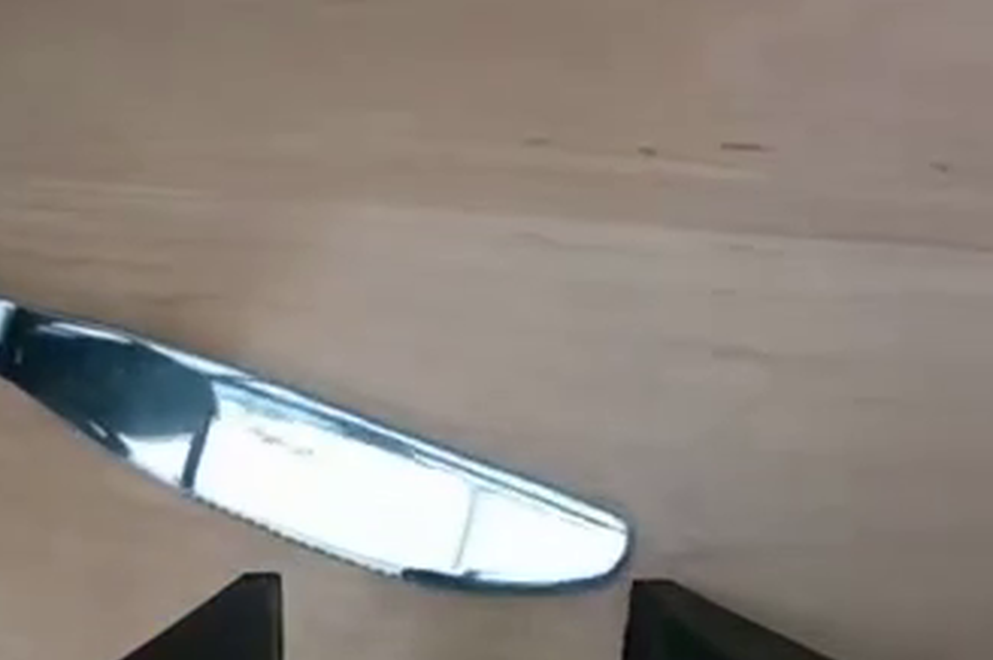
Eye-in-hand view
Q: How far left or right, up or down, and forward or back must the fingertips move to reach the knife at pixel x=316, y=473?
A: 0.018 m to the left / 0.004 m up / 0.027 m forward
